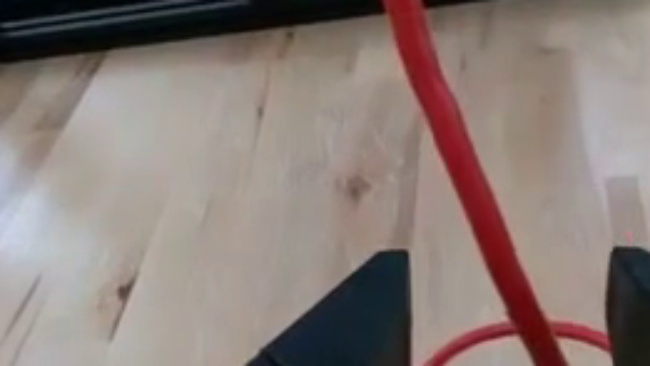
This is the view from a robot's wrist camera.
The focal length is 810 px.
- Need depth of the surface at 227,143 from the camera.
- ~44.9 centimetres
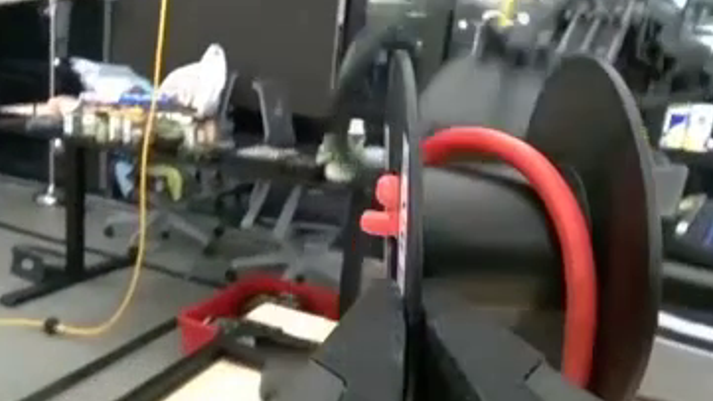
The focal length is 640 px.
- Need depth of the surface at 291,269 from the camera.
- ~322.1 centimetres
